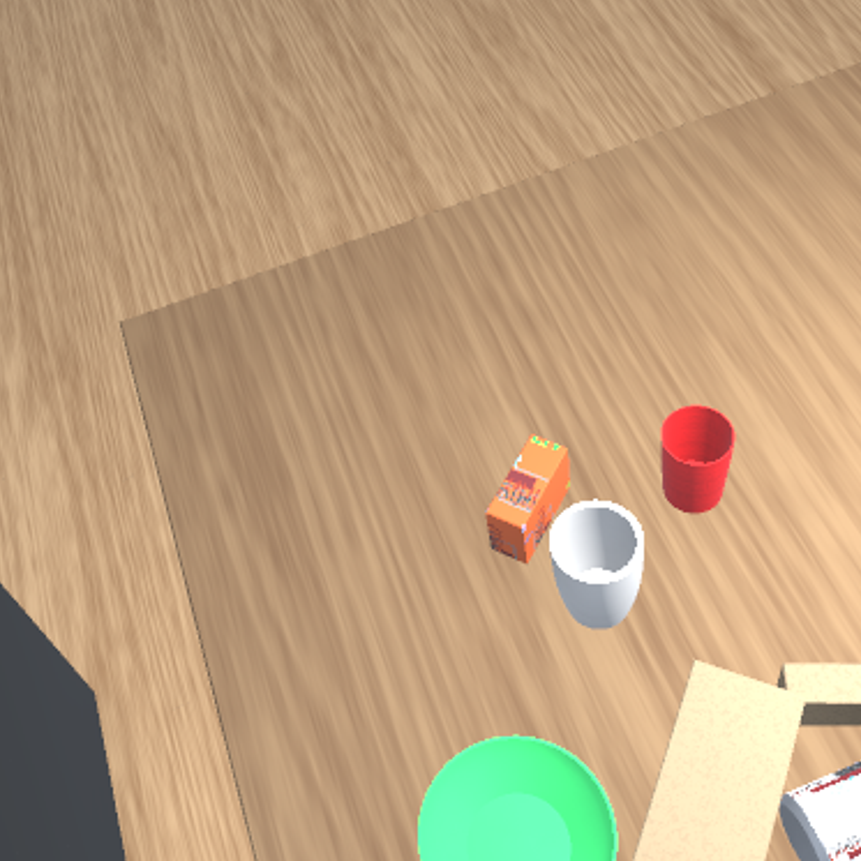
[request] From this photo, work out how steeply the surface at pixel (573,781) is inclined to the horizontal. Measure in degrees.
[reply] 46
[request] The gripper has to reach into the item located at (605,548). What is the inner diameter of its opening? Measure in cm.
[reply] 5
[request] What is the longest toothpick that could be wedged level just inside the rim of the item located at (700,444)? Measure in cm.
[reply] 5
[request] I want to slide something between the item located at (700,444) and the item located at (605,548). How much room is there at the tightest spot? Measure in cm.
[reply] 6
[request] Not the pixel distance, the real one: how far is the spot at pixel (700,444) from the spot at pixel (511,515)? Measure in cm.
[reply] 15
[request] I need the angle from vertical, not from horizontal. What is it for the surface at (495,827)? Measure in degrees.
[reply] 90
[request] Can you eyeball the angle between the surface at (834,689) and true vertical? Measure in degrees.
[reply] 89
